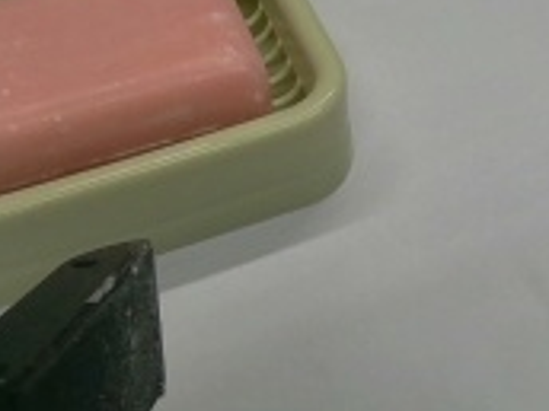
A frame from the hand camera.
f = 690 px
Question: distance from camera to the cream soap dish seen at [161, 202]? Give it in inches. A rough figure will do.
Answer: 7

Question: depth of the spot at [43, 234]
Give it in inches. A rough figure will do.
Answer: 7

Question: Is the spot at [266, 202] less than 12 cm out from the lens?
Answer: No

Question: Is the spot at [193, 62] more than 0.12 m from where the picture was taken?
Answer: Yes

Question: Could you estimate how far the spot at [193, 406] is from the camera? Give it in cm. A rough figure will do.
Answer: 17

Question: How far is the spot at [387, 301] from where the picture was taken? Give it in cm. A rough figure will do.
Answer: 18

